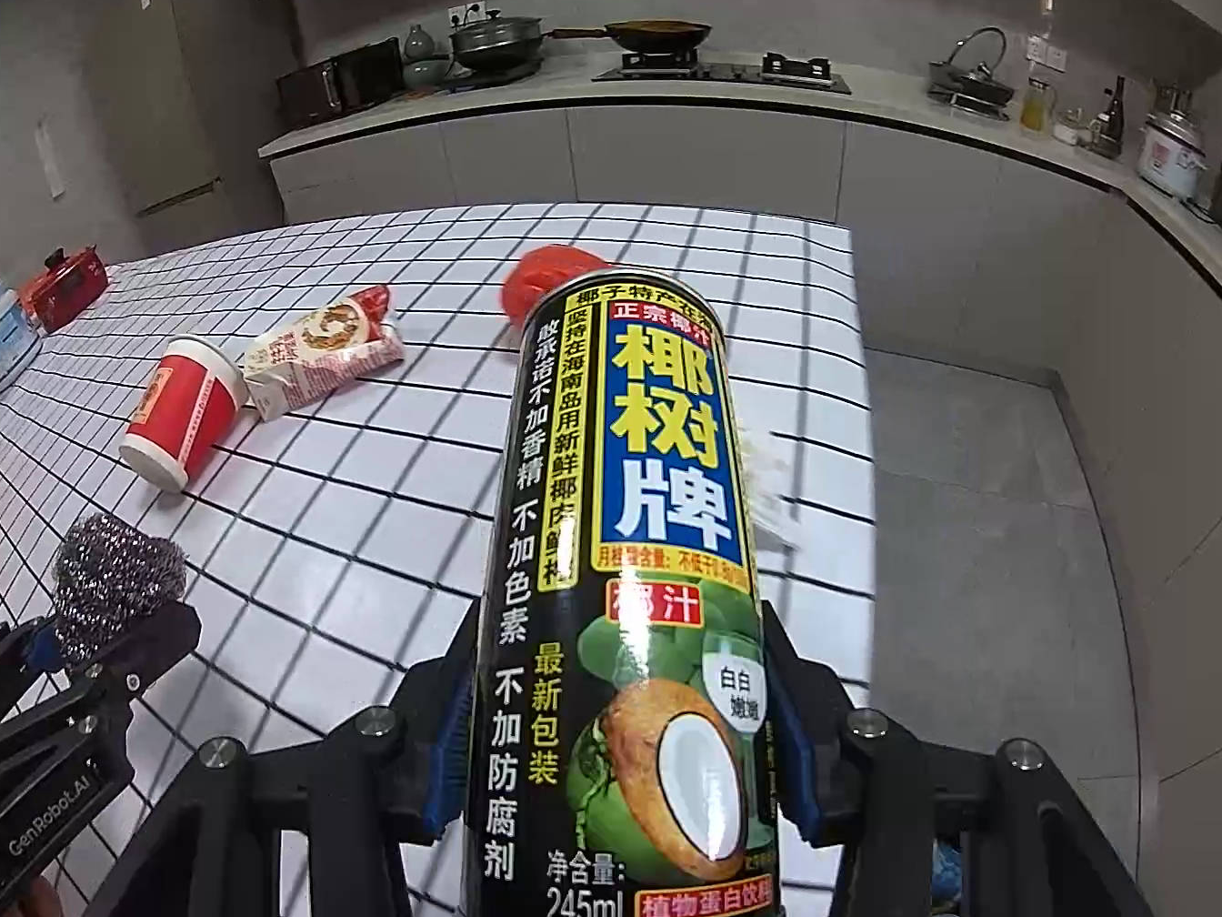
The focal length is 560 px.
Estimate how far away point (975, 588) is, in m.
1.074
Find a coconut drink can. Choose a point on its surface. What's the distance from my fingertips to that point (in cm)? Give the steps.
Where the fingertips would meet: at (621, 623), depth: about 12.9 cm
Coconut drink can: at (619, 797), depth: about 6.3 cm
Ahead = object depth - fingertip depth = 6.3 - 12.9 = -6.6 cm
Right of the fingertips: about -0.1 cm
Down from the fingertips: about 0.5 cm
Distance = sqrt(ahead^2 + right^2 + down^2) = sqrt((-6.6)^2 + (-0.1)^2 + 0.5^2) = 6.6 cm
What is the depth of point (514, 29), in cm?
139.1
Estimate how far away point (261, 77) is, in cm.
154.7
